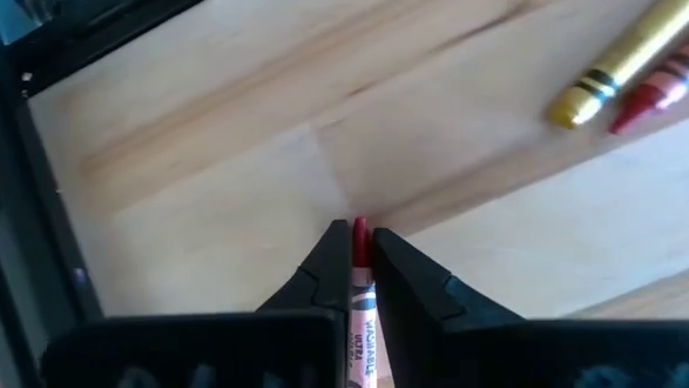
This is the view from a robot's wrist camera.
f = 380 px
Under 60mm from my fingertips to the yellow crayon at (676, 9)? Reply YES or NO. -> NO
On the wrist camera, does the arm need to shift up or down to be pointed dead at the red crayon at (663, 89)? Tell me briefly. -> Up from the camera's view.
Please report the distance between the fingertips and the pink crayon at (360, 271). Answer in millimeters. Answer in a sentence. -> I estimate 15mm.
